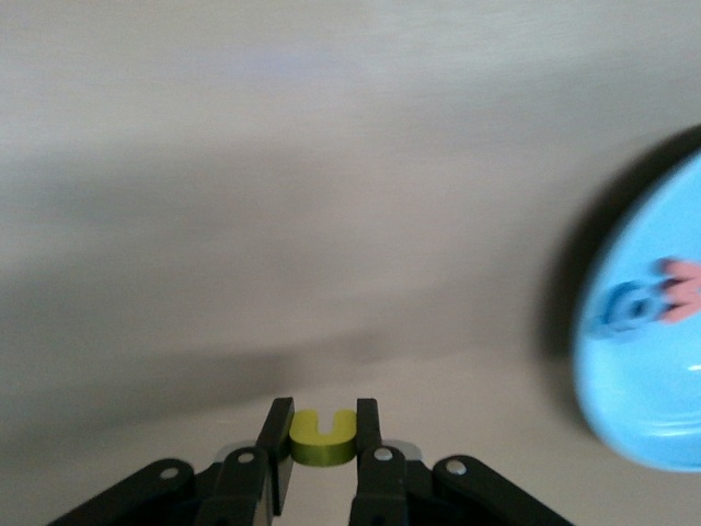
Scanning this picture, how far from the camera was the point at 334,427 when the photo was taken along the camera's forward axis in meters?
0.14

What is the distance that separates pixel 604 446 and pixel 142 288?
28.1 centimetres

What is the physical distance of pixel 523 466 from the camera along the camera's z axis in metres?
0.26

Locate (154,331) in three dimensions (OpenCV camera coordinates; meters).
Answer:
(-0.094, 0.032, 0.201)

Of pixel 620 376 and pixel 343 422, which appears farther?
pixel 620 376

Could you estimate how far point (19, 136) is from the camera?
167 mm

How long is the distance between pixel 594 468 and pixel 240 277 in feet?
0.82

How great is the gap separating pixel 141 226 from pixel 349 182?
9.3cm

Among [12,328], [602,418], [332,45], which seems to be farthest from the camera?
[602,418]

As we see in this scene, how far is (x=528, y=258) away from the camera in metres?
0.21

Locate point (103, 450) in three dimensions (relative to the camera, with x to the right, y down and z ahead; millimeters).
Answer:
(-130, 97, 219)

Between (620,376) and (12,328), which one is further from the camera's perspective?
(620,376)

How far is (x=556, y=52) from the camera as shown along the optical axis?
0.18 m

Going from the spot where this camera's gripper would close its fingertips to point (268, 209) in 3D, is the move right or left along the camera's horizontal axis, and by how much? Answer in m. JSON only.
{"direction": "left", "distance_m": 0.027}

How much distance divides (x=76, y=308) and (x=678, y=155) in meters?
0.29

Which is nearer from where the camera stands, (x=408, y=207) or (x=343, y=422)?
(x=343, y=422)

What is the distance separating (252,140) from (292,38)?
0.04 metres

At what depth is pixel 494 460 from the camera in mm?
253

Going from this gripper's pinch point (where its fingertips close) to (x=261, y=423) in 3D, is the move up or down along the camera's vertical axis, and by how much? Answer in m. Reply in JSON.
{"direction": "down", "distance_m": 0.025}

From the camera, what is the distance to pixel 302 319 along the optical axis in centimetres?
20.8

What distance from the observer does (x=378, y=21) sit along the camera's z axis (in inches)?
6.72

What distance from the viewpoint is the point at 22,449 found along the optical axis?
0.699 ft

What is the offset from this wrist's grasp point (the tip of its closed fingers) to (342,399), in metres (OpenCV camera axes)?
(0.005, 0.012, 0.062)

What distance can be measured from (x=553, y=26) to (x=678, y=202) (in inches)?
4.17

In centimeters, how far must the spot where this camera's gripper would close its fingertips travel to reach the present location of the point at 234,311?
7.1

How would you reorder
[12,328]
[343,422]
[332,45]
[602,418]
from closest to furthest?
[343,422]
[332,45]
[12,328]
[602,418]

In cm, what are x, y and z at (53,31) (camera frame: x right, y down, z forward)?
(-11.3, -8.8, 15.8)
